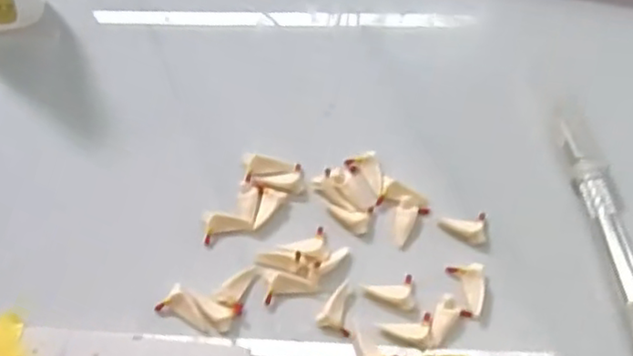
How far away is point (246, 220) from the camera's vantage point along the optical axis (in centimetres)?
20.6

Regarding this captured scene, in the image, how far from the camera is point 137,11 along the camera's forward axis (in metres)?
0.24

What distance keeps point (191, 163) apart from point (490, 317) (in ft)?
0.35

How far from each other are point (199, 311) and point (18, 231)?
65 mm

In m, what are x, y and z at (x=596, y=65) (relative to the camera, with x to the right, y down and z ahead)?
(0.096, -0.040, 0.254)

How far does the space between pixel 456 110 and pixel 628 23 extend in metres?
0.08

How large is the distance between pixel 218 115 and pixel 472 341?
110 millimetres

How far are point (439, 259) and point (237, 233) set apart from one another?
0.212ft

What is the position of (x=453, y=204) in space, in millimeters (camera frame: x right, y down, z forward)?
(43, 9, 225)

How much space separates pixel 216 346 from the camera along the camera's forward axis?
0.19 m

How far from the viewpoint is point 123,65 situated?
22.8 centimetres

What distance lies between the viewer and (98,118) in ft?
0.70

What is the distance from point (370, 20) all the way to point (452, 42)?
3.1cm

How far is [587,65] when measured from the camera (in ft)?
0.83

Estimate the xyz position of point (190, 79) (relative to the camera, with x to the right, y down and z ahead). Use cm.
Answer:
(-4.7, -3.6, 23.2)

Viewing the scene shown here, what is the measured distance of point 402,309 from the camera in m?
0.20

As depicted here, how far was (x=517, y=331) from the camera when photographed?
8.14 inches

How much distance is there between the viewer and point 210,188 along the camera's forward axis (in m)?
0.21
